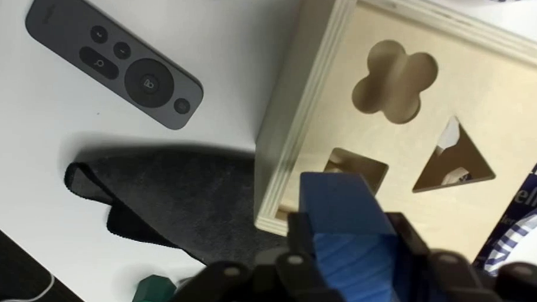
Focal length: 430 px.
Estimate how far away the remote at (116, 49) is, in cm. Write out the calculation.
Real span ~ 4.6 cm
Edges: (96, 79), (129, 32)
Apparent span = sqrt((129 - 96)**2 + (79 - 32)**2) = 57 px
Distance = focal length * real span / apparent span = 430 * 4.6 / 57 = 34.7 cm
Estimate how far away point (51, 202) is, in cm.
39.7
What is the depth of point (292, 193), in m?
0.248
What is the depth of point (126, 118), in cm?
36.4
